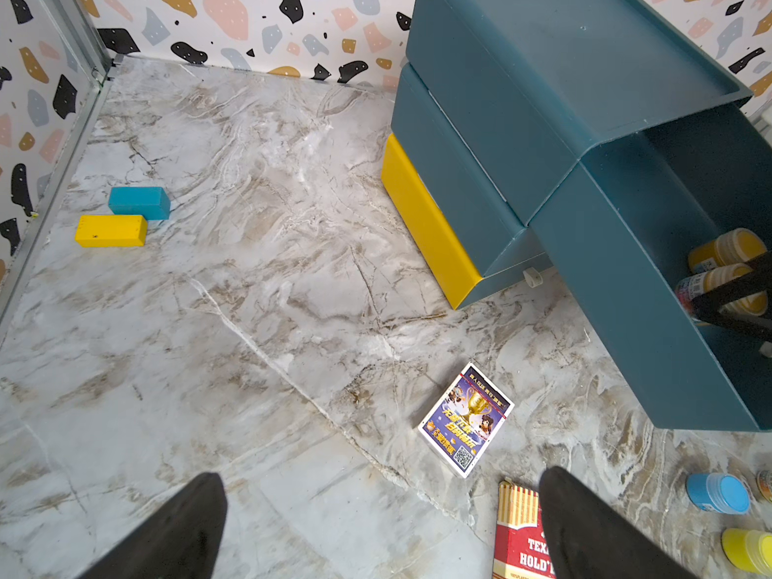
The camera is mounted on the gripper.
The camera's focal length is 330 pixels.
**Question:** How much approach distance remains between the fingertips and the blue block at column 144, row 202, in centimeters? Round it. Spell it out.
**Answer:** thirty centimetres

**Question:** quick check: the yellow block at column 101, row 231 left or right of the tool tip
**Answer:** left

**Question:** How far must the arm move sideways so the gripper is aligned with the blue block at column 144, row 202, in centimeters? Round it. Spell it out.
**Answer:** left twenty-five centimetres

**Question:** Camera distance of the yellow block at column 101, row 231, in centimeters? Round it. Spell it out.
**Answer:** thirty-four centimetres

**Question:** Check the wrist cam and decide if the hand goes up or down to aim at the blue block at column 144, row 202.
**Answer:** up

